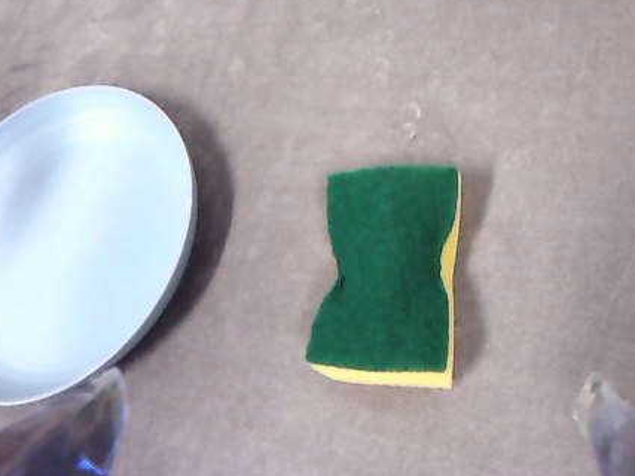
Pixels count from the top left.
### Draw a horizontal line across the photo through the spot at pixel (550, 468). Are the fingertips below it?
No.

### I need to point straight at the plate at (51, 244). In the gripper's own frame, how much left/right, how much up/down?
18.8 cm to the left, then 6.6 cm down.

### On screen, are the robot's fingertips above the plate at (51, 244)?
No.

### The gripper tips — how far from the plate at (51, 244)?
33.9 cm.

